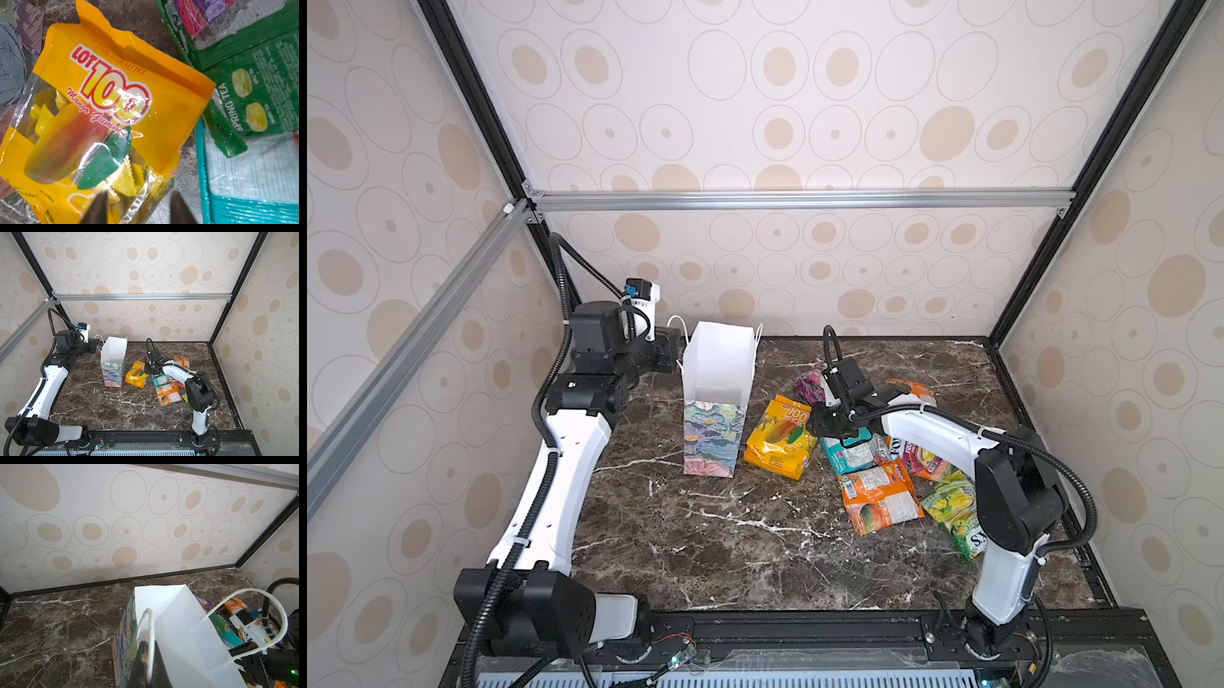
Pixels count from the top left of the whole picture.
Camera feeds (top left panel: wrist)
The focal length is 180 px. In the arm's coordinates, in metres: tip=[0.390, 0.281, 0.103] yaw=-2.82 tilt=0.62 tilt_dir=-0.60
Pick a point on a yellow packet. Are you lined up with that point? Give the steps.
Yellow packet: pixel (102, 110)
Going straight down, the gripper lands at: (154, 178)
Gap right in the picture ≈ -0.034 m
Gap up in the picture ≈ 0.043 m
Picture right, in the arm's axes = (cos(yaw), sin(yaw)) = (cos(-2.82), sin(-2.82)) = (-0.949, -0.316)
Picture up, in the arm's axes = (-sin(yaw), cos(yaw)) = (0.316, -0.949)
Move = gap right · picture right + gap up · picture up = -0.034 · (-0.949, -0.316) + 0.043 · (0.316, -0.949) = (0.046, -0.030) m
Goal = tip + move = (0.390, 0.281) + (0.046, -0.030) = (0.436, 0.251) m
Length of the move = √(0.046² + (-0.030)²) = 0.055 m
Lined up (within 0.02 m)? 0.055 ≥ 0.02, so no
